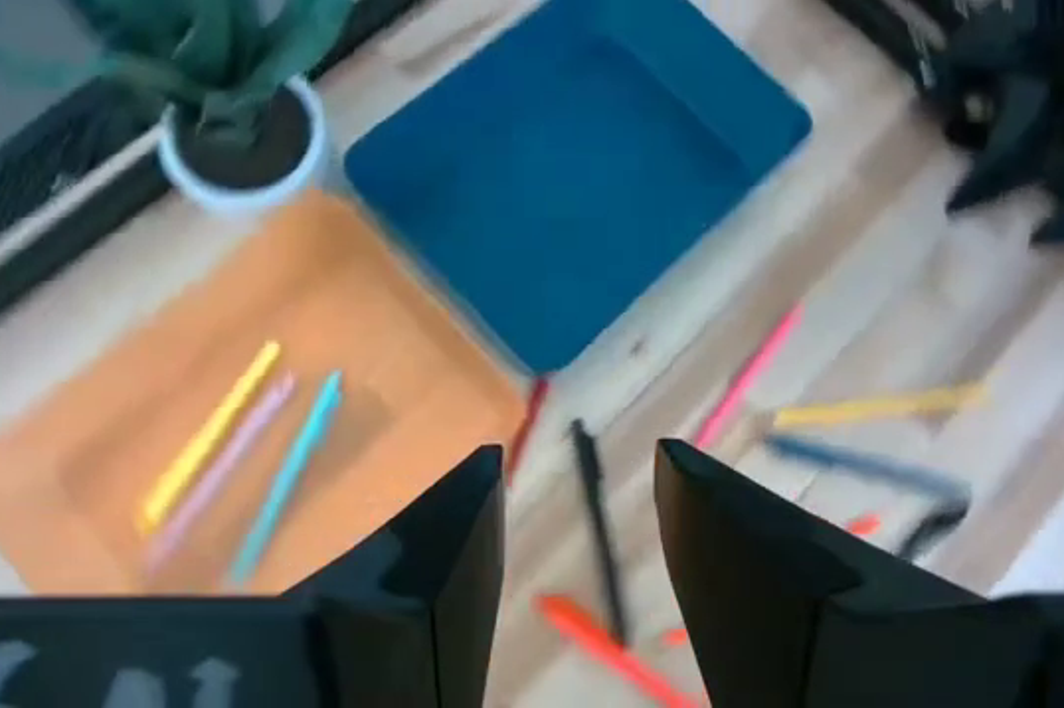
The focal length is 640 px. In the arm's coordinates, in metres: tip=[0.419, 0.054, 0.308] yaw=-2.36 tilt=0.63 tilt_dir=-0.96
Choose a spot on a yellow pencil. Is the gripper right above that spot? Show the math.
Yellow pencil: at (180, 473)
Going straight down, the gripper lands at: (478, 517)
Gap right in the image ≈ -0.183 m
Gap up in the image ≈ 0.025 m
Image right, in the arm's axes = (cos(yaw), sin(yaw)) = (cos(-2.36), sin(-2.36)) = (-0.710, -0.704)
Image up, in the arm's axes = (-sin(yaw), cos(yaw)) = (0.704, -0.710)
Move = gap right × image right + gap up × image up = -0.183 × (-0.710, -0.704) + 0.025 × (0.704, -0.710) = (0.148, 0.111) m
Target = tip + move = (0.419, 0.054) + (0.148, 0.111) = (0.567, 0.165) m
Distance to move = √(0.148² + 0.111²) = 0.185 m
Lined up (within 0.02 m)? 0.185 ≥ 0.02, so no
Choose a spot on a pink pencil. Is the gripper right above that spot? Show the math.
Pink pencil: at (167, 540)
Going straight down, the gripper lands at: (478, 517)
Gap right in the image ≈ -0.189 m
Gap up in the image ≈ -0.014 m
Image right, in the arm's axes = (cos(yaw), sin(yaw)) = (cos(-2.36), sin(-2.36)) = (-0.710, -0.704)
Image up, in the arm's axes = (-sin(yaw), cos(yaw)) = (0.704, -0.710)
Move = gap right × image right + gap up × image up = -0.189 × (-0.710, -0.704) + (-0.014) × (0.704, -0.710) = (0.124, 0.143) m
Target = tip + move = (0.419, 0.054) + (0.124, 0.143) = (0.543, 0.197) m
Distance to move = √(0.124² + 0.143²) = 0.189 m
Lined up (within 0.02 m)? 0.189 ≥ 0.02, so no
